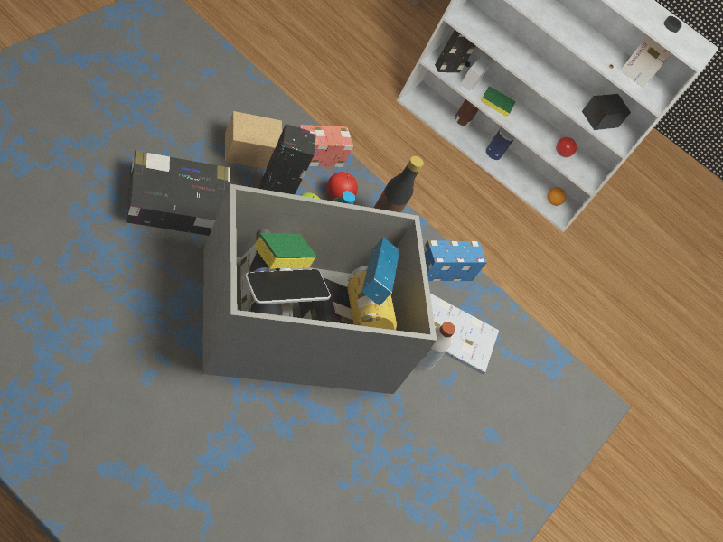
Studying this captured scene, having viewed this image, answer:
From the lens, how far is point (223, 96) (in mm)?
2376

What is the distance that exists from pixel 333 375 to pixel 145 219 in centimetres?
50.7

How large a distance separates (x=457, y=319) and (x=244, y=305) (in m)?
0.50

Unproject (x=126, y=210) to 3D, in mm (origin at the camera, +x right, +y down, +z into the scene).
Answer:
(-491, -125, 2086)

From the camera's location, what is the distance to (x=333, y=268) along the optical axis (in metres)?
2.18

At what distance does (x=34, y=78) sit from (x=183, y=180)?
425 mm

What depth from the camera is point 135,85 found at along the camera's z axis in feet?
7.53

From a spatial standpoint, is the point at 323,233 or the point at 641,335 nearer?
the point at 323,233

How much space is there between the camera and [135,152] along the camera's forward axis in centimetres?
211.0

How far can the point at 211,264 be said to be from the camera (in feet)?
6.55

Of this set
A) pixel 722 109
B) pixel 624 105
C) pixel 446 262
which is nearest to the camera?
pixel 446 262

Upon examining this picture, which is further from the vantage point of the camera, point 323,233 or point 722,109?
point 722,109

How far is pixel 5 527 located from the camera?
2386 mm

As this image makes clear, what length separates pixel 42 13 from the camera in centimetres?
337.4

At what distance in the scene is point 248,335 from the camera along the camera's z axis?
182.9cm

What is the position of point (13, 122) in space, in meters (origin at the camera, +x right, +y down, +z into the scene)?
(-0.736, -0.314, 2.112)

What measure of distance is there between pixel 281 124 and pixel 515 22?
151.6 centimetres

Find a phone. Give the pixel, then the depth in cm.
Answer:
[286,286], 191.3 cm
